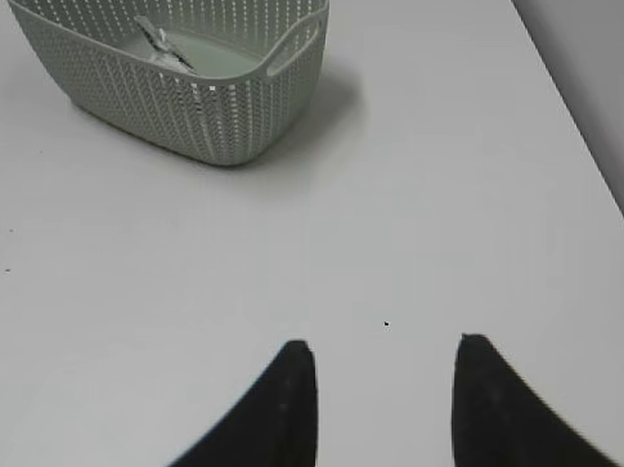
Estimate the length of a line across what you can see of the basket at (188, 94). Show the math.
True size ≈ 19.5 cm
Opposite edges: (46, 69), (321, 69)
Size in the image = 321 − 46 = 275 px
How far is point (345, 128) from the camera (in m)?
0.508
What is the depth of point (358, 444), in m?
0.347
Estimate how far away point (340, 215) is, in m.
0.449
